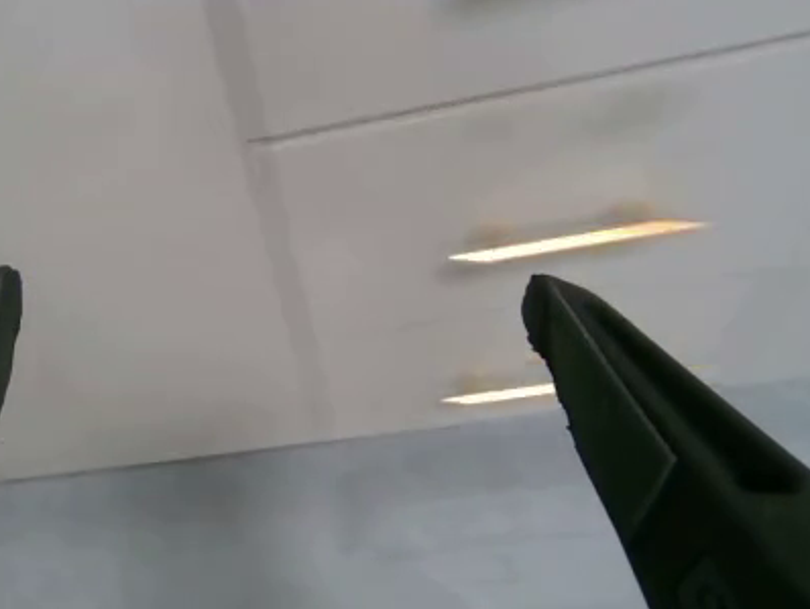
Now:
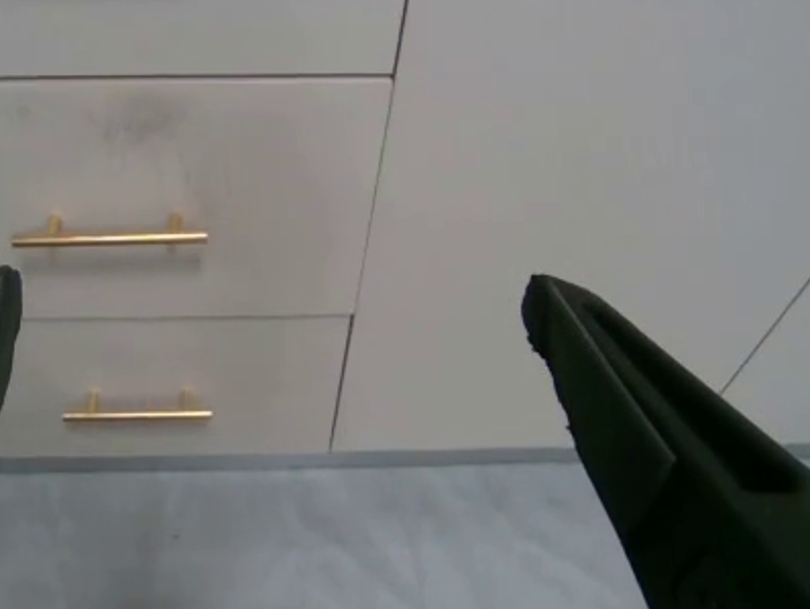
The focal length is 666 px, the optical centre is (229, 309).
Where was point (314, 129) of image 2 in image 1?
out of view
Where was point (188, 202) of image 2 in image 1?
[645, 184]
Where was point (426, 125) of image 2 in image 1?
out of view
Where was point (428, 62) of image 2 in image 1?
out of view
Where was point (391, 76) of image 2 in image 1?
out of view
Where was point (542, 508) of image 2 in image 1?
out of view
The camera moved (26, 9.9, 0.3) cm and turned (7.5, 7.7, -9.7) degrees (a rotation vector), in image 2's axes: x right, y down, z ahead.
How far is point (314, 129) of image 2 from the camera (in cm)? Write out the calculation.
Same point in image 1: out of view, so can't triangulate
Depth ≈ 45.5 cm
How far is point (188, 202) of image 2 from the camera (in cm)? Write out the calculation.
Same point in image 1: (645, 184)
Lens distortion: small
Corrected for the turn = (645, 184) rotated by (-7.5, -7.7, 9.7) degrees = (533, 337)
Parallax in x = 533 - 188 = 345 px
Pixels from centre = 533 - 229 = 304 px
Depth = (focal length · move right - pixels from centre · move ahead) / parallax = (666 · 26 - 304 · 0.3) / 345 = (17316 - 91.2) / 345 = 17224.8 / 345 = 49.9 cm
